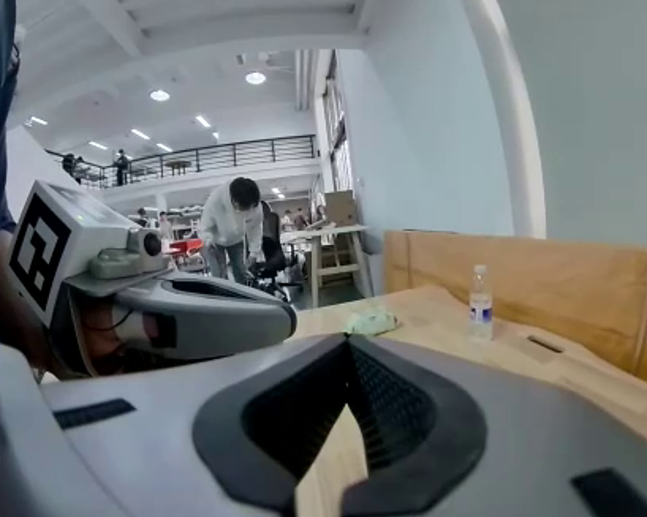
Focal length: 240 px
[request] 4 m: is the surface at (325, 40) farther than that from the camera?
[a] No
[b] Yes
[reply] a
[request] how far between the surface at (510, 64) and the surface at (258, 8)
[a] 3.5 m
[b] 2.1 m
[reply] b
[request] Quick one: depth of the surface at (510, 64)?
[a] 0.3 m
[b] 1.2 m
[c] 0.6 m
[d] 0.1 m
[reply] c
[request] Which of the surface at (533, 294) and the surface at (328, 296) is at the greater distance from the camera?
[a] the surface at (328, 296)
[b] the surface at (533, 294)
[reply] a
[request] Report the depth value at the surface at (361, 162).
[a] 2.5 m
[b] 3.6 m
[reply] a
